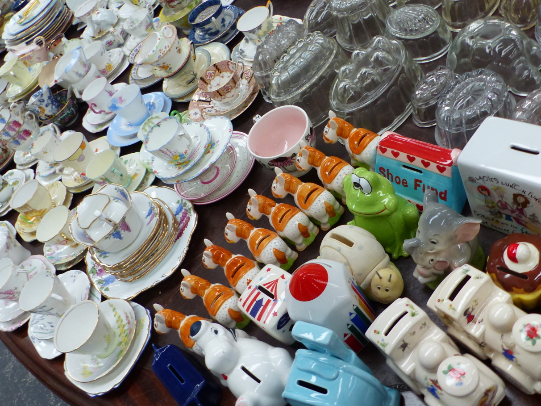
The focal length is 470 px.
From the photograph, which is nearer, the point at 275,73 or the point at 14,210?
the point at 275,73

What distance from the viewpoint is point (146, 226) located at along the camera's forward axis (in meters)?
1.27

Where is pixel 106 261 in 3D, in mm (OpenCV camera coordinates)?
(-434, 155, 1249)

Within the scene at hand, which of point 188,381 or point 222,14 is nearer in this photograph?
point 188,381

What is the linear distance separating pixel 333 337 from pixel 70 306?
0.85 metres

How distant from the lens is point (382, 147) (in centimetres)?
95

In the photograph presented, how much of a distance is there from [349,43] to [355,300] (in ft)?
2.97

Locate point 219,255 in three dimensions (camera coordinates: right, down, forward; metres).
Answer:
(-0.11, 0.12, 1.05)

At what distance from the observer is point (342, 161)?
3.46 ft

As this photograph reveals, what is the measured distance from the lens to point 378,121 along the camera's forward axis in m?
1.16

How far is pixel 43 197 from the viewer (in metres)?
1.59

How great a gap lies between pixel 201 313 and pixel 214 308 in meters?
0.14

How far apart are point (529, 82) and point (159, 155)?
915 millimetres

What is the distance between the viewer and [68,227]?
1476 millimetres

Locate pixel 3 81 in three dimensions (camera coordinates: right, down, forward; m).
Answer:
(-1.31, -0.60, 2.37)

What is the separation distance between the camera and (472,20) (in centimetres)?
120

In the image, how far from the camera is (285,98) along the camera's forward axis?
4.23 ft

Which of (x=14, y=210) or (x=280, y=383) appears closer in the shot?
(x=280, y=383)

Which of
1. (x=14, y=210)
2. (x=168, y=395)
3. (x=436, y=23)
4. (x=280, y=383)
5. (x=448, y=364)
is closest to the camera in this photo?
(x=448, y=364)

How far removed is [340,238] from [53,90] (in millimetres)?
1668

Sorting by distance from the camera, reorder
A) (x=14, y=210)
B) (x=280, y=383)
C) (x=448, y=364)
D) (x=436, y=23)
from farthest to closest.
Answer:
(x=14, y=210) > (x=436, y=23) > (x=280, y=383) > (x=448, y=364)

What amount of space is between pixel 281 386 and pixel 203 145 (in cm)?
71

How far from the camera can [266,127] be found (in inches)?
49.8
